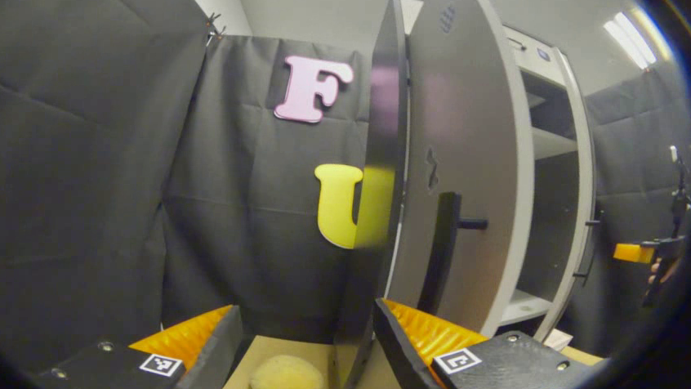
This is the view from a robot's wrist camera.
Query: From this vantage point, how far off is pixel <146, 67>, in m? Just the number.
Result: 0.558
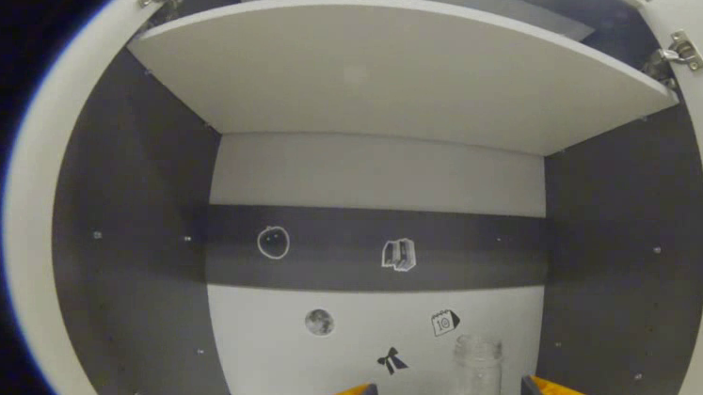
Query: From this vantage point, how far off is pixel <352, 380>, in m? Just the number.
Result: 0.354
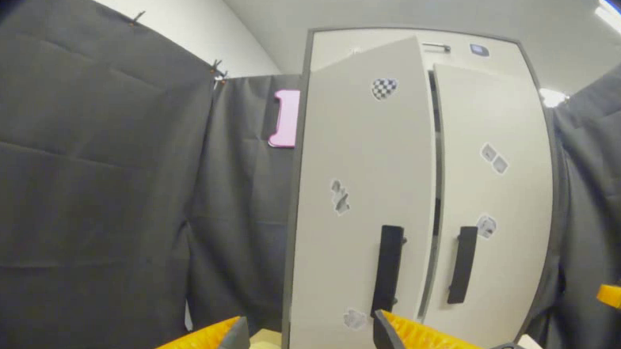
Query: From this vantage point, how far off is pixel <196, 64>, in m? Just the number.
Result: 1.165
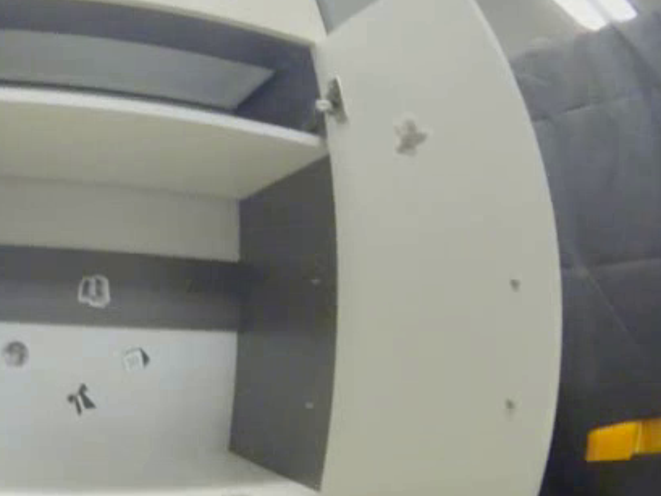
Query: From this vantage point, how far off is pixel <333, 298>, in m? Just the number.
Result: 0.607
